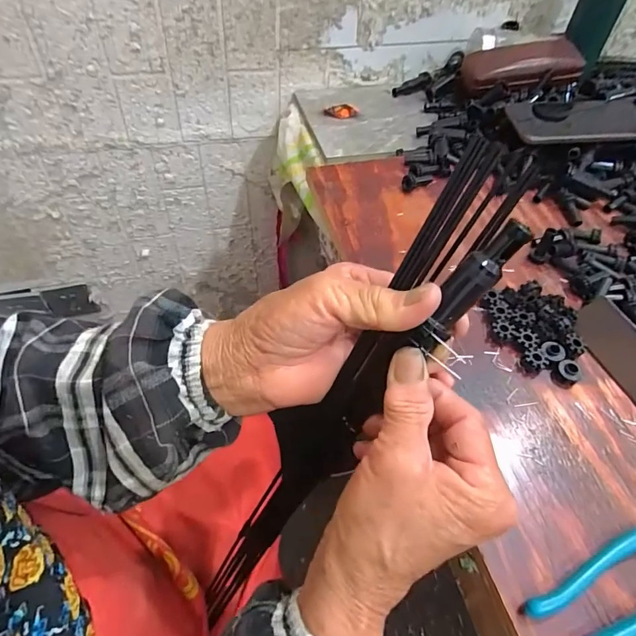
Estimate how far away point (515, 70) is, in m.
0.569
